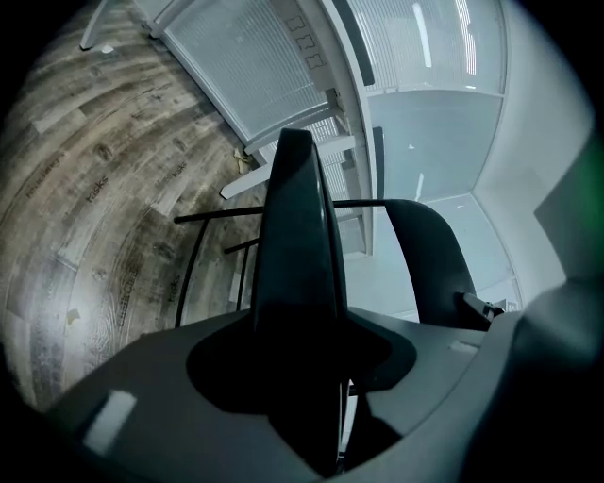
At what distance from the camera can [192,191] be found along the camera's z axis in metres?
0.525

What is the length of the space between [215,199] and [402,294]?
157.6 cm

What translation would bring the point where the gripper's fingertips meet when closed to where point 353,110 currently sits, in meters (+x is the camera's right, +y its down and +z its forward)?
(0.160, -0.461, 0.236)

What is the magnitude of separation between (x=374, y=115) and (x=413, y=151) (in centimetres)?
49.3

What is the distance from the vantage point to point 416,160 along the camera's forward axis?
0.964 m

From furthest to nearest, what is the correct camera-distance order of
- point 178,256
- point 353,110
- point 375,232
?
point 375,232 → point 178,256 → point 353,110

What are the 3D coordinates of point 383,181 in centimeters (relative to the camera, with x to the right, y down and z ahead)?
(77.2, -53.2, 116.0)

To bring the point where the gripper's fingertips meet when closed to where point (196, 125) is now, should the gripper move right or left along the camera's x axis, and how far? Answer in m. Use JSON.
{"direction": "left", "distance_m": 0.571}

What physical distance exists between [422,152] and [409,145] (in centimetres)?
16.6

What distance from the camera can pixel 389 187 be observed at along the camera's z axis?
1.246 m

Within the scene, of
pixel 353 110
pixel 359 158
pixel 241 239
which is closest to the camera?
pixel 353 110

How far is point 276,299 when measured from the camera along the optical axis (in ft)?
0.301

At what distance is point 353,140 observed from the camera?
0.441m

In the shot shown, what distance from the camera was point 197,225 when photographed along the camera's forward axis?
53.0cm

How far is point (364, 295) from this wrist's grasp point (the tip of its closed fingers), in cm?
134.1

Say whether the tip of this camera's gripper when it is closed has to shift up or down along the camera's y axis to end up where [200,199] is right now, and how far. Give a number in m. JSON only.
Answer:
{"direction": "up", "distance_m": 0.233}

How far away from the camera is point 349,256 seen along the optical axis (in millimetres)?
1378

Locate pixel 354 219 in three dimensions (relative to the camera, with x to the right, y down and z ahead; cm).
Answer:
(61.6, -22.3, 155.8)

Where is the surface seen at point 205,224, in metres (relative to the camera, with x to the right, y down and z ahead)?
(-0.424, -0.066, 0.564)

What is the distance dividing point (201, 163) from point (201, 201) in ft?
0.689

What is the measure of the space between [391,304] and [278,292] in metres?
1.397

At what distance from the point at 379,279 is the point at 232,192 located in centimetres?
138.0

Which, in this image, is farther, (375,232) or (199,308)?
(375,232)

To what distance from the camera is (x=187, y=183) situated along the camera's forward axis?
504 mm

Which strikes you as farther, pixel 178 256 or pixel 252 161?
pixel 252 161

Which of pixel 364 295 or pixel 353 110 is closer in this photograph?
pixel 353 110

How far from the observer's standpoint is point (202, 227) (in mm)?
549
